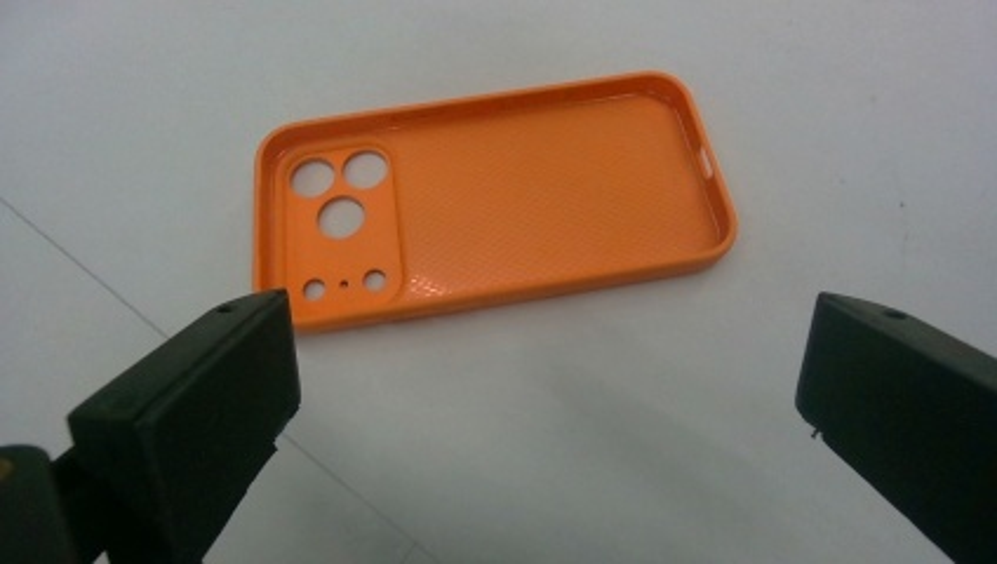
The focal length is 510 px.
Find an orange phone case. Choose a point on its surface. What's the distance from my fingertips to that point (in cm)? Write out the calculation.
Where the fingertips would meet: at (538, 311), depth ≈ 11.2 cm
Orange phone case: at (549, 193), depth ≈ 17.8 cm
Ahead = object depth − fingertip depth = 17.8 − 11.2 = 6.6 cm
Right of the fingertips ≈ 0.9 cm
Down from the fingertips ≈ -3.7 cm
Distance = √(ahead² + right² + down²) = √(6.6² + 0.9² + (-3.7)²) = 7.6 cm
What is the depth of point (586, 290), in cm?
16.5
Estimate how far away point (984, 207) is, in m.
0.17
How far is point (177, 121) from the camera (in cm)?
20.1
